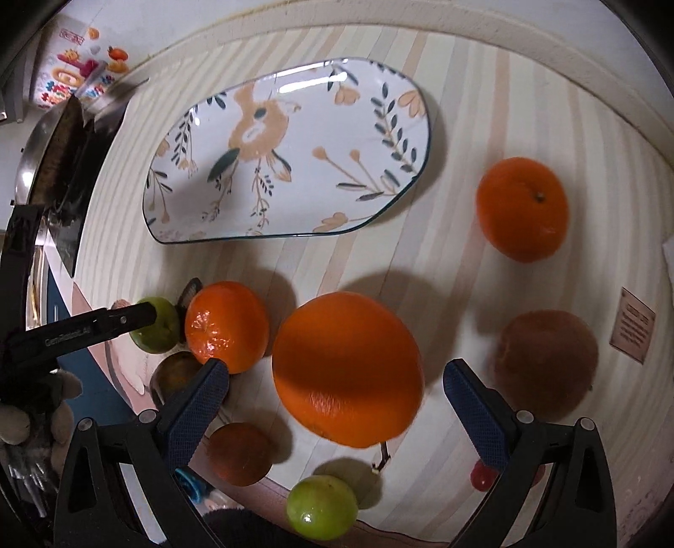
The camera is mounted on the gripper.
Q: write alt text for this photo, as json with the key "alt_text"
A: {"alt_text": "a gripper over a striped tabletop with assorted fruit and an empty plate decorated with leaves and flowers"}
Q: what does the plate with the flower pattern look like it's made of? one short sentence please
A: it looks like glazed ceramic.
Q: Find the real distance, not the image one, between the large orange at pixel column 347, row 371 and the flowered oval plate at pixel column 295, row 156.
A: About 15.3 cm.
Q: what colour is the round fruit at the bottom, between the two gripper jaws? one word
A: green
